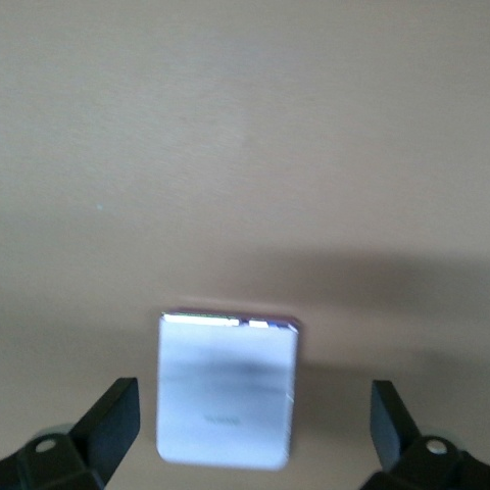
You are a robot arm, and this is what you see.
Operator: What is the two-direction offset between the gripper axis and the phone seen at <227, 390>?
Options: left: 0.021 m, then down: 0.025 m | right: 0.021 m, then down: 0.025 m | right: 0.021 m, then up: 0.025 m | left: 0.021 m, then up: 0.025 m
Robot: left: 0.021 m, then down: 0.025 m
